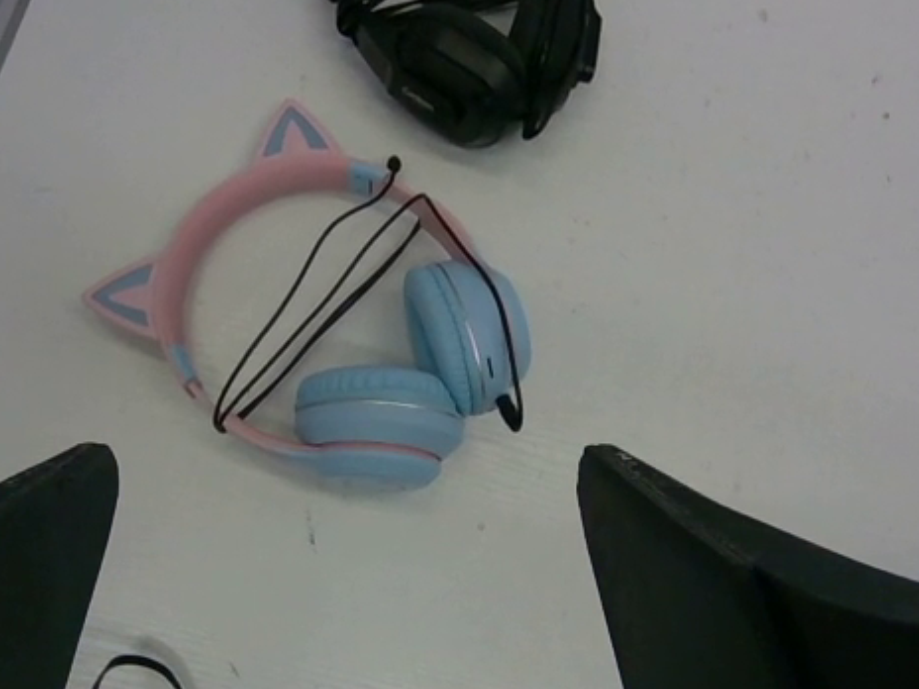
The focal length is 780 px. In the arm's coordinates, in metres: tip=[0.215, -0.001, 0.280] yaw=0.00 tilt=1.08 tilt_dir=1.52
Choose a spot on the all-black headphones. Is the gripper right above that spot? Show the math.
All-black headphones: at (470, 78)
Where the gripper would land: (323, 505)
Error right in the image ≈ 0.079 m
Error up in the image ≈ 0.231 m
Image right, in the arm's axes = (cos(yaw), sin(yaw)) = (cos(0.00), sin(0.00)) = (1.000, 0.000)
Image up, in the arm's axes = (-sin(yaw), cos(yaw)) = (0.000, 1.000)
Move = error right × image right + error up × image up = 0.079 × (1.000, 0.000) + 0.231 × (0.000, 1.000) = (0.079, 0.231) m
Target = tip + move = (0.215, -0.001) + (0.079, 0.231) = (0.294, 0.230) m
Distance to move = √(0.079² + 0.231²) = 0.244 m
Lined up (within 0.02 m)? 0.244 ≥ 0.02, so no
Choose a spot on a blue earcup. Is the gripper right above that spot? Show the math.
Blue earcup: at (345, 404)
Where the gripper would land: (323, 505)
Error right in the image ≈ 0.010 m
Error up in the image ≈ 0.047 m
Image right, in the arm's axes = (cos(yaw), sin(yaw)) = (cos(0.00), sin(0.00)) = (1.000, 0.000)
Image up, in the arm's axes = (-sin(yaw), cos(yaw)) = (0.000, 1.000)
Move = error right × image right + error up × image up = 0.010 × (1.000, 0.000) + 0.047 × (0.000, 1.000) = (0.010, 0.047) m
Target = tip + move = (0.215, -0.001) + (0.010, 0.047) = (0.225, 0.046) m
Distance to move = √(0.010² + 0.047²) = 0.048 m
Lined up (within 0.02 m)? 0.048 ≥ 0.02, so no
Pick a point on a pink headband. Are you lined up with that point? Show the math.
Pink headband: at (143, 299)
Where the gripper would land: (323, 505)
Error right in the image ≈ -0.101 m
Error up in the image ≈ 0.113 m
Image right, in the arm's axes = (cos(yaw), sin(yaw)) = (cos(0.00), sin(0.00)) = (1.000, 0.000)
Image up, in the arm's axes = (-sin(yaw), cos(yaw)) = (0.000, 1.000)
Move = error right × image right + error up × image up = -0.101 × (1.000, 0.000) + 0.113 × (0.000, 1.000) = (-0.101, 0.113) m
Target = tip + move = (0.215, -0.001) + (-0.101, 0.113) = (0.114, 0.112) m
Distance to move = √((-0.101)² + 0.113²) = 0.152 m
Lined up (within 0.02 m)? 0.152 ≥ 0.02, so no
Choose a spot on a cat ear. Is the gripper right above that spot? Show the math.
Cat ear: at (294, 131)
Where the gripper would land: (323, 505)
Error right in the image ≈ -0.019 m
Error up in the image ≈ 0.226 m
Image right, in the arm's axes = (cos(yaw), sin(yaw)) = (cos(0.00), sin(0.00)) = (1.000, 0.000)
Image up, in the arm's axes = (-sin(yaw), cos(yaw)) = (0.000, 1.000)
Move = error right × image right + error up × image up = -0.019 × (1.000, 0.000) + 0.226 × (0.000, 1.000) = (-0.019, 0.226) m
Target = tip + move = (0.215, -0.001) + (-0.019, 0.226) = (0.196, 0.225) m
Distance to move = √((-0.019)² + 0.226²) = 0.227 m
Lined up (within 0.02 m)? 0.227 ≥ 0.02, so no
